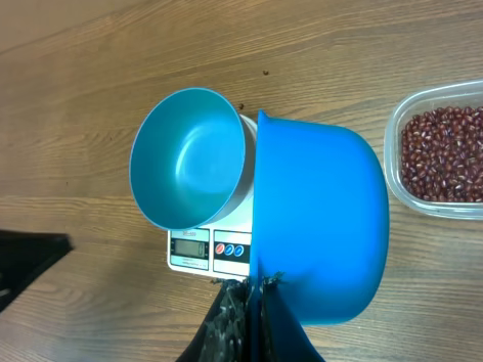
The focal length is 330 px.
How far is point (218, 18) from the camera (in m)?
0.53
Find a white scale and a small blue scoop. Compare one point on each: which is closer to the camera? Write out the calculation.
White scale: pixel (208, 250), depth ≈ 44.1 cm
Small blue scoop: pixel (319, 204), depth ≈ 10.0 cm
Compare the depths: 10.0 < 44.1
Closer: small blue scoop
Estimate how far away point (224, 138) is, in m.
0.44
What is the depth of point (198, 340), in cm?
6.1
